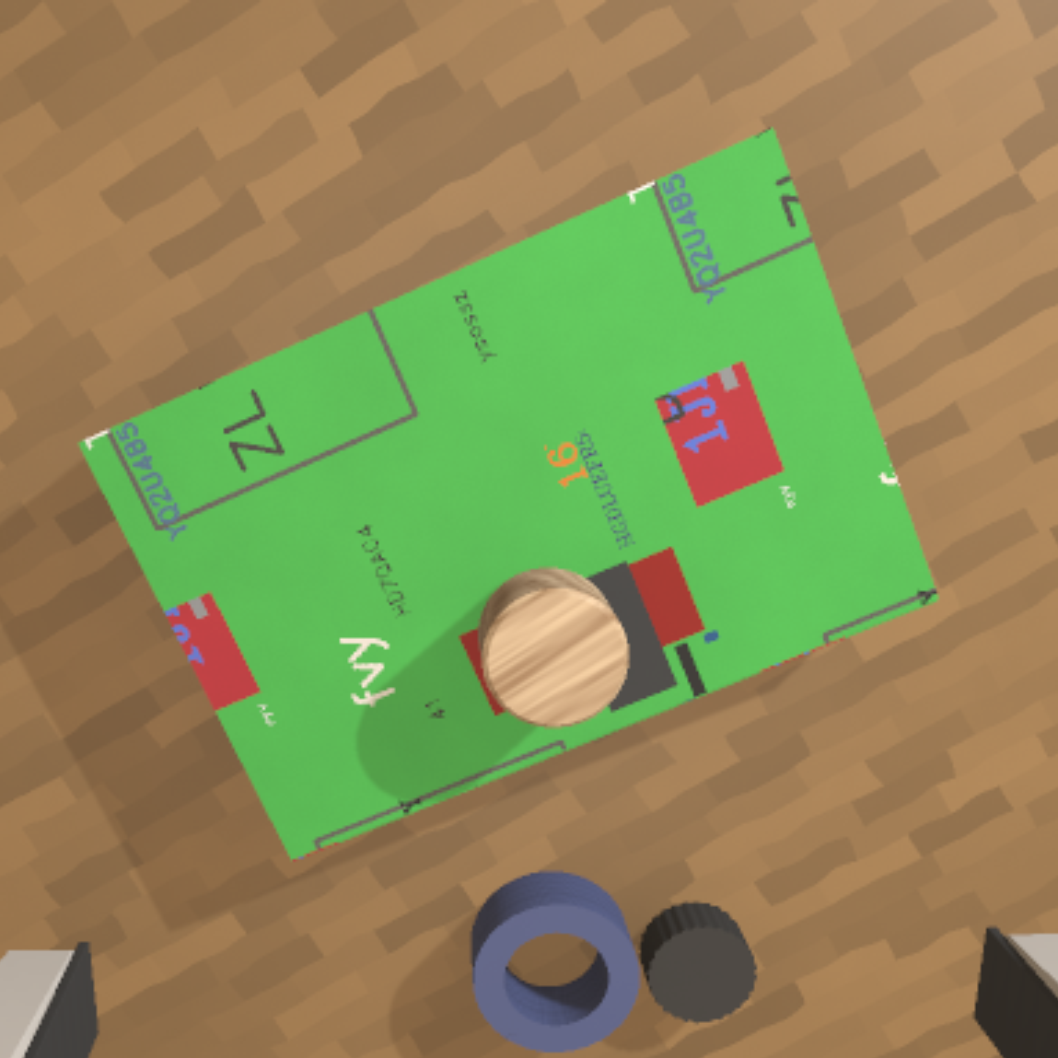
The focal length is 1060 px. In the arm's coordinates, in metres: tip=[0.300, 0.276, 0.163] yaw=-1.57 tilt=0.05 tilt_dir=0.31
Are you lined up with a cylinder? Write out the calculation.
Cylinder: pixel (551, 647)
Going straight down, the gripper lands at: (460, 516)
Error right in the picture ≈ 0.022 m
Error up in the picture ≈ -0.029 m
Picture right, in the arm's axes = (cos(yaw), sin(yaw)) = (cos(-1.57), sin(-1.57)) = (0.001, -1.000)
Picture up, in the arm's axes = (-sin(yaw), cos(yaw)) = (1.000, 0.001)
Move = error right · picture right + error up · picture up = 0.022 · (0.001, -1.000) + (-0.029) · (1.000, 0.001) = (-0.029, -0.022) m
New position = tip + move = (0.300, 0.276) + (-0.029, -0.022) = (0.271, 0.254) m
Length of the move = √((-0.029)² + (-0.022)²) = 0.036 m
Lined up (within 0.02 m)? 0.036 ≥ 0.02, so no
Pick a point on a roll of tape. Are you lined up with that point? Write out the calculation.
Roll of tape: pixel (573, 1001)
Going straight down, the gripper lands at: (460, 516)
Error right in the picture ≈ 0.035 m
Error up in the picture ≈ -0.161 m
Picture right, in the arm's axes = (cos(yaw), sin(yaw)) = (cos(-1.57), sin(-1.57)) = (0.001, -1.000)
Picture up, in the arm's axes = (-sin(yaw), cos(yaw)) = (1.000, 0.001)
Move = error right · picture right + error up · picture up = 0.035 · (0.001, -1.000) + (-0.161) · (1.000, 0.001) = (-0.161, -0.035) m
New position = tip + move = (0.300, 0.276) + (-0.161, -0.035) = (0.139, 0.241) m
Length of the move = √((-0.161)² + (-0.035)²) = 0.165 m
Lined up (within 0.02 m)? 0.165 ≥ 0.02, so no
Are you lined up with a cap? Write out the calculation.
Cap: pixel (697, 962)
Going straight down, the gripper lands at: (460, 516)
Error right in the picture ≈ 0.073 m
Error up in the picture ≈ -0.145 m
Picture right, in the arm's axes = (cos(yaw), sin(yaw)) = (cos(-1.57), sin(-1.57)) = (0.001, -1.000)
Picture up, in the arm's axes = (-sin(yaw), cos(yaw)) = (1.000, 0.001)
Move = error right · picture right + error up · picture up = 0.073 · (0.001, -1.000) + (-0.145) · (1.000, 0.001) = (-0.145, -0.073) m
New position = tip + move = (0.300, 0.276) + (-0.145, -0.073) = (0.155, 0.203) m
Length of the move = √((-0.145)² + (-0.073)²) = 0.162 m
Lined up (within 0.02 m)? 0.162 ≥ 0.02, so no
